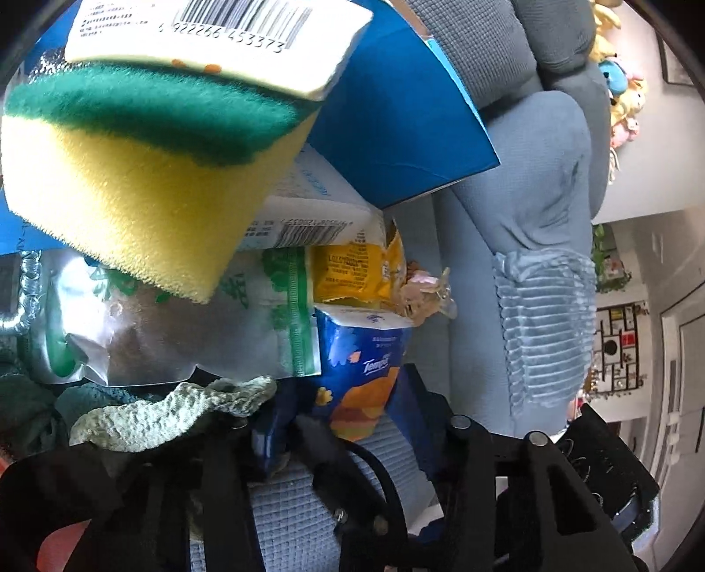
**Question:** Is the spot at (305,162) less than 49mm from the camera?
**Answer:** no

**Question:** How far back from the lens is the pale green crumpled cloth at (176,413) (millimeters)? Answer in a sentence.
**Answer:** In this image, the depth of the pale green crumpled cloth at (176,413) is roughly 56mm.

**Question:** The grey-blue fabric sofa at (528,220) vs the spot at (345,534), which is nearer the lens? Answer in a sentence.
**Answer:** Of the spot at (345,534) and the grey-blue fabric sofa at (528,220), the one nearer the lens is the spot at (345,534).

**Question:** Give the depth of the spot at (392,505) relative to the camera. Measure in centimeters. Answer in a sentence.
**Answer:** The spot at (392,505) appears at a camera distance of 7.1cm.

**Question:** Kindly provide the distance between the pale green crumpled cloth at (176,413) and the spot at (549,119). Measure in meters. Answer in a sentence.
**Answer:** The direct distance between the pale green crumpled cloth at (176,413) and the spot at (549,119) works out to 0.562m.

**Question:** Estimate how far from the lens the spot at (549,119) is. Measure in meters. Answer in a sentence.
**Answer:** Along the camera's viewing axis, the spot at (549,119) is 0.289m out.

